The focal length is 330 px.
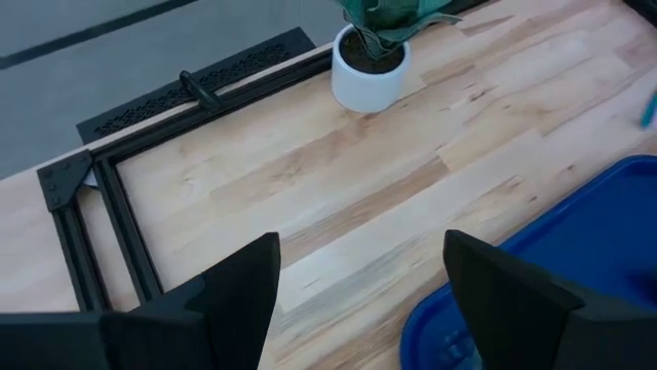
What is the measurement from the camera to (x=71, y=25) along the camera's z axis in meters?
1.548

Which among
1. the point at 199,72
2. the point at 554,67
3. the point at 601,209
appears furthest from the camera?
the point at 199,72

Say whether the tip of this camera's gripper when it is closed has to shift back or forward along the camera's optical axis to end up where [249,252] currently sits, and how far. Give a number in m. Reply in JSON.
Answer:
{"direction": "back", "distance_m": 0.021}

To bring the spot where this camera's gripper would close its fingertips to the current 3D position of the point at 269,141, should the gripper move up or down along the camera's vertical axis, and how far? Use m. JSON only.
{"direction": "up", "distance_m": 0.082}

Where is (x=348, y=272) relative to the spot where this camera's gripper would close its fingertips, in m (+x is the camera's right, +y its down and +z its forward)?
(0.010, 0.079, 0.277)

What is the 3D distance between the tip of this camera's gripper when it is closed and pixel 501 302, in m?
0.045

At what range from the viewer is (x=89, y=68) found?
4.916 ft

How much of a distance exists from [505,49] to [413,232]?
35.0 centimetres

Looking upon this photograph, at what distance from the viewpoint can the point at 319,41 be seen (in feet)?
5.244

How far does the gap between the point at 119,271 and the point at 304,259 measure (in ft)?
0.693

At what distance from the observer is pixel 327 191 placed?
424 mm

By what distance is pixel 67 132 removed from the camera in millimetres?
1370

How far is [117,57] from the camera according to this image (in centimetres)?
152.9

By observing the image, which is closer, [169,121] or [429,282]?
[429,282]

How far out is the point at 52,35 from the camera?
153.8 cm

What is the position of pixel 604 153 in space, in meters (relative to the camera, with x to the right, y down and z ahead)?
(0.382, -0.049, 0.461)

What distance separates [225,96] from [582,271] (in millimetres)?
504

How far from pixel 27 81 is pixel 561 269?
6.641 feet

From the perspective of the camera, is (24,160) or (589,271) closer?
(589,271)

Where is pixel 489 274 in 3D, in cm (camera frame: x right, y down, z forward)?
(3.8, 2.1, 8.1)

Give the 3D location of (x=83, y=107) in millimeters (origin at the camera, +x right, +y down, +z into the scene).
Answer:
(-1070, -349, 1419)

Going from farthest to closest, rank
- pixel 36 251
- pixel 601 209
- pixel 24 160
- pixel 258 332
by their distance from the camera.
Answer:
pixel 24 160, pixel 601 209, pixel 36 251, pixel 258 332

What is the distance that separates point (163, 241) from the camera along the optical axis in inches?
15.47

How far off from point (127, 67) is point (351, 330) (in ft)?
5.417

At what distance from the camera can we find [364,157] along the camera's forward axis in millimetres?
444

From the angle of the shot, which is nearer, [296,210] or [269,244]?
[269,244]
